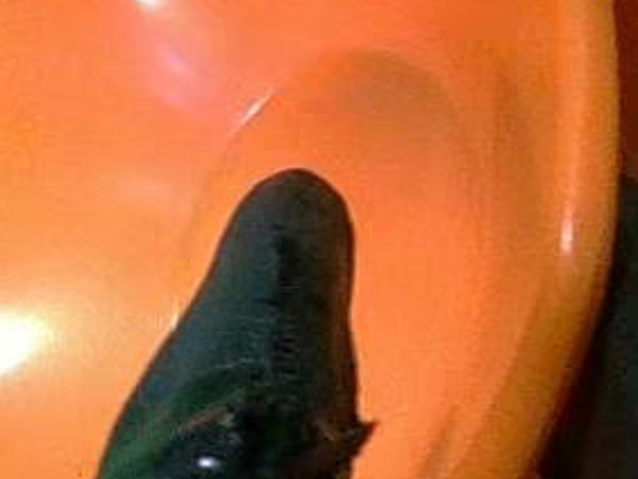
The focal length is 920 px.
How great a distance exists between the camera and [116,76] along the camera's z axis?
21.8 cm

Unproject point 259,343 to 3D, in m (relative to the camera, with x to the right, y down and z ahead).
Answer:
(-0.004, 0.008, 0.069)

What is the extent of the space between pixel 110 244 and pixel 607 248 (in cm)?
17.3

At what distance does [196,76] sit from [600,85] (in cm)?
14.9

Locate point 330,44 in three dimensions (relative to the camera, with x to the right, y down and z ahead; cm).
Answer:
(0.2, -3.9, 18.3)

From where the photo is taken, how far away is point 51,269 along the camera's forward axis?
0.758 ft

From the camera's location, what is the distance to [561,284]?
0.07 metres

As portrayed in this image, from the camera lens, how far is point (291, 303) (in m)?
0.07

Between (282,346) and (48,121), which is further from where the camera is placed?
(48,121)

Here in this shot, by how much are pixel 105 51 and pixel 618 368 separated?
175 millimetres

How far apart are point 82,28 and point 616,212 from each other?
0.17 meters

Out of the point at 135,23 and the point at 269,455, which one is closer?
the point at 269,455

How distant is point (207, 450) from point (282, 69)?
142mm

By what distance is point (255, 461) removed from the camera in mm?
64

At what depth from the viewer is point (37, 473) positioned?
22.2cm

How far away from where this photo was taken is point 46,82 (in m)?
0.22

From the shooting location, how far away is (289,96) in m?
0.19

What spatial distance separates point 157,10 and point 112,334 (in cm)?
7.8

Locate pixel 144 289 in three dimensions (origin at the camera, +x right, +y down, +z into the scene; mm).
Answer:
(-42, 12, 226)

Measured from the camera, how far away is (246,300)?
0.240 feet
